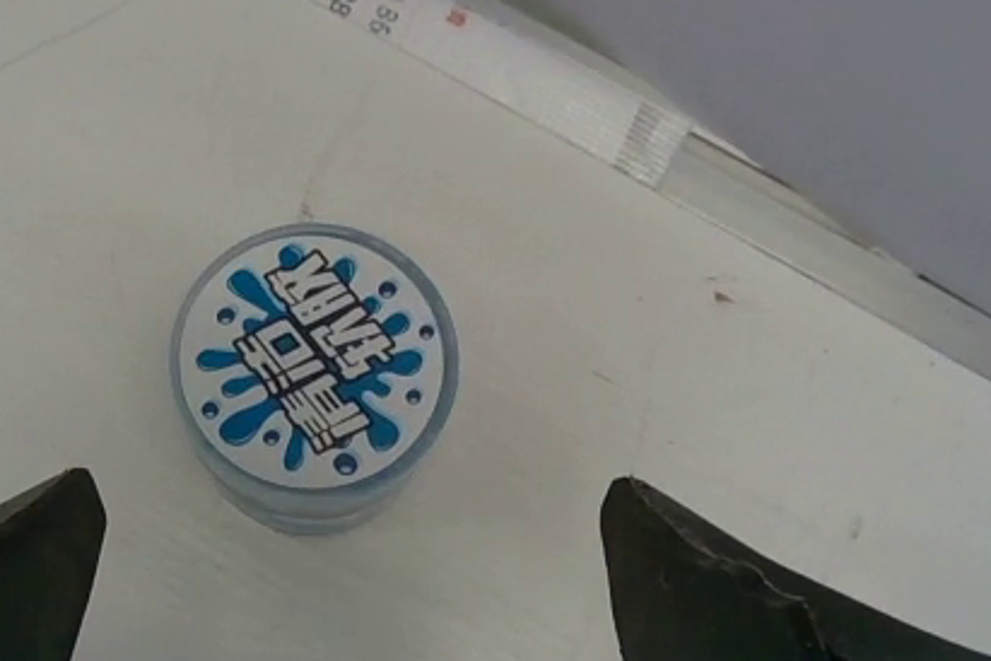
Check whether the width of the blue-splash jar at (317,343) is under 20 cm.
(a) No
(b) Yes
b
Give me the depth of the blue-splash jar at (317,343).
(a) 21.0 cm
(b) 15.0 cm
a
